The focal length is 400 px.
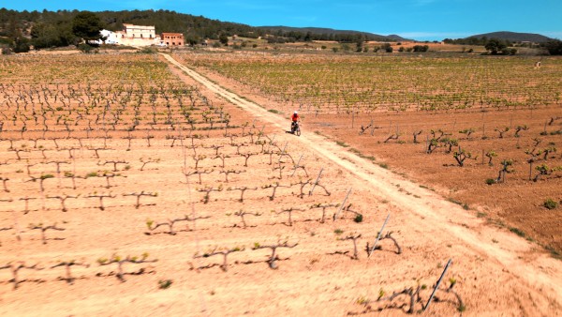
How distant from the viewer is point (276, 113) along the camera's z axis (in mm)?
30797

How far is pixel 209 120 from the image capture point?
2664 centimetres

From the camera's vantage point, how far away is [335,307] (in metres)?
8.47

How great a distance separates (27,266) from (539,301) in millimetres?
11586

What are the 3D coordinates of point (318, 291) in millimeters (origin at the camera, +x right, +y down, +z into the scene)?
(847, 2959, 8961)

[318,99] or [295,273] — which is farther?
[318,99]

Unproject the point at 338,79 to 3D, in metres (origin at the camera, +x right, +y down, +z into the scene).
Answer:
(8.12, -11.15, 56.56)

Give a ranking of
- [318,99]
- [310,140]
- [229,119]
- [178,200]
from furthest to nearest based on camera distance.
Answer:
[318,99] > [229,119] > [310,140] > [178,200]

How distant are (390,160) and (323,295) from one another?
11.1 metres

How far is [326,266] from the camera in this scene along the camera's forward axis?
984cm

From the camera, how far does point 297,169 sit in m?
17.1

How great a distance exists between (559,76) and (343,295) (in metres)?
71.5

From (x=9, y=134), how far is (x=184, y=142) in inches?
372

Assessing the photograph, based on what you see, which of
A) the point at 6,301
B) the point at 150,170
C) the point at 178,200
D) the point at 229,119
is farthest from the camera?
the point at 229,119

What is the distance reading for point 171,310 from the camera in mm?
8188

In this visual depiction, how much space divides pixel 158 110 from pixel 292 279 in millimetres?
23358

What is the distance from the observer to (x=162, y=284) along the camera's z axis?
8.93 meters

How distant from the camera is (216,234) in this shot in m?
11.1

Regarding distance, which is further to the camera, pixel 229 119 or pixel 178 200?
pixel 229 119

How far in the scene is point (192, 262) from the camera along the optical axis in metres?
9.78

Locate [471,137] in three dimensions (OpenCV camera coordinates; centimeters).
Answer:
(1098, -121, 2312)

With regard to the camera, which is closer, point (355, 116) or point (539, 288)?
point (539, 288)

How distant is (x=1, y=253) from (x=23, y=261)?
31.1 inches
